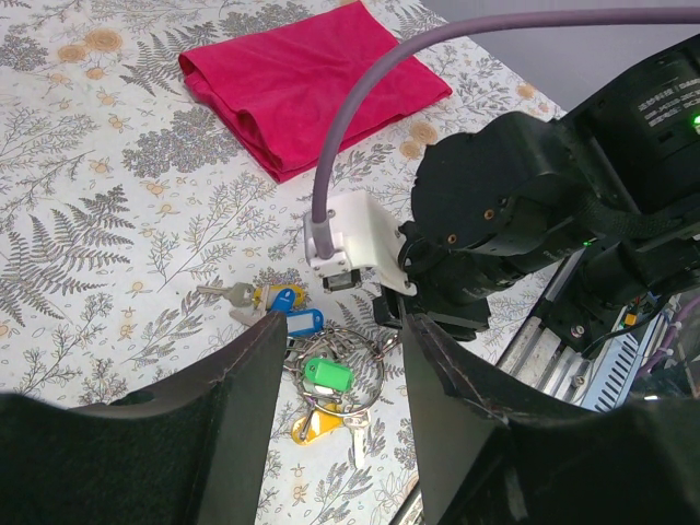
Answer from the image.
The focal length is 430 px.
From the look of it, the yellow key at (324, 423) is 37.1 cm from the camera.
The axial distance from the jaws to the red cloth at (278, 84) is 41.6 cm.
Relative to the gripper, the yellow key at (324, 423) is on the left.
